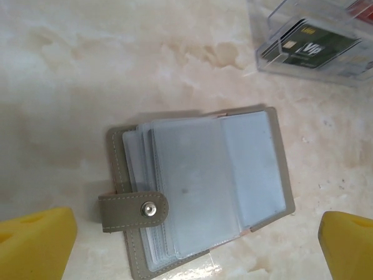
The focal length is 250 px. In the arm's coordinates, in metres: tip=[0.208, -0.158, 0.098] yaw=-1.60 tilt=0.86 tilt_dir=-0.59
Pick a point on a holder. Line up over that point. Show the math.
Holder: at (200, 189)
Spot straight below the gripper: (141, 211)
Gap right in the picture ≈ 0.048 m
Gap up in the picture ≈ 0.013 m
Picture right, in the arm's axes = (cos(yaw), sin(yaw)) = (cos(-1.60), sin(-1.60)) = (-0.029, -1.000)
Picture up, in the arm's axes = (-sin(yaw), cos(yaw)) = (1.000, -0.029)
Move = gap right · picture right + gap up · picture up = 0.048 · (-0.029, -1.000) + 0.013 · (1.000, -0.029) = (0.012, -0.048) m
Goal = tip + move = (0.208, -0.158) + (0.012, -0.048) = (0.220, -0.206) m
Length of the move = √(0.012² + (-0.048)²) = 0.049 m
Lined up to begin with (within 0.02 m)? 0.049 ≥ 0.02, so no
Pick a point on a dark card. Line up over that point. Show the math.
Dark card: at (309, 47)
Spot straight below the gripper: (141, 211)
Gap right in the picture ≈ 0.163 m
Gap up in the picture ≈ 0.156 m
Picture right, in the arm's axes = (cos(yaw), sin(yaw)) = (cos(-1.60), sin(-1.60)) = (-0.029, -1.000)
Picture up, in the arm's axes = (-sin(yaw), cos(yaw)) = (1.000, -0.029)
Move = gap right · picture right + gap up · picture up = 0.163 · (-0.029, -1.000) + 0.156 · (1.000, -0.029) = (0.151, -0.168) m
Goal = tip + move = (0.208, -0.158) + (0.151, -0.168) = (0.359, -0.326) m
Length of the move = √(0.151² + (-0.168)²) = 0.226 m
Lined up to begin with (within 0.02 m)? 0.226 ≥ 0.02, so no
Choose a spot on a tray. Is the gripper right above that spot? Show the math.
Tray: at (368, 67)
Spot straight below the gripper: (141, 211)
Gap right in the picture ≈ 0.298 m
Gap up in the picture ≈ 0.173 m
Picture right, in the arm's axes = (cos(yaw), sin(yaw)) = (cos(-1.60), sin(-1.60)) = (-0.029, -1.000)
Picture up, in the arm's axes = (-sin(yaw), cos(yaw)) = (1.000, -0.029)
Move = gap right · picture right + gap up · picture up = 0.298 · (-0.029, -1.000) + 0.173 · (1.000, -0.029) = (0.164, -0.303) m
Goal = tip + move = (0.208, -0.158) + (0.164, -0.303) = (0.372, -0.461) m
Length of the move = √(0.164² + (-0.303)²) = 0.345 m
Lined up (within 0.02 m)? 0.345 ≥ 0.02, so no
